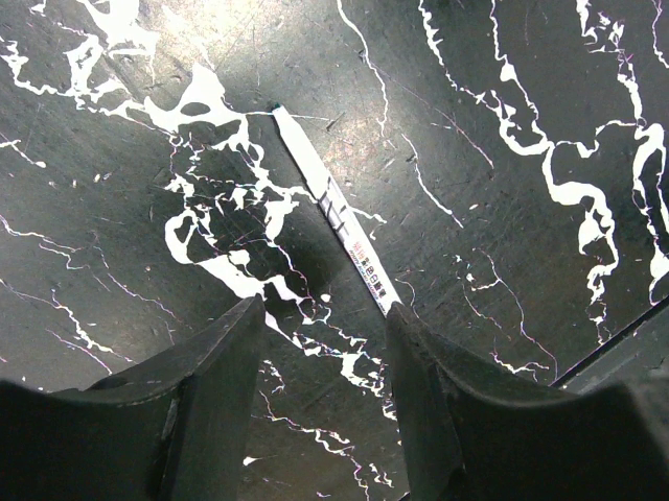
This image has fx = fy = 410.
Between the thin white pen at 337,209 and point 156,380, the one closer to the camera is point 156,380.
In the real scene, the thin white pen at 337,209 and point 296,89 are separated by 0.048m, point to point.
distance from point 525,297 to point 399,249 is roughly 0.081m
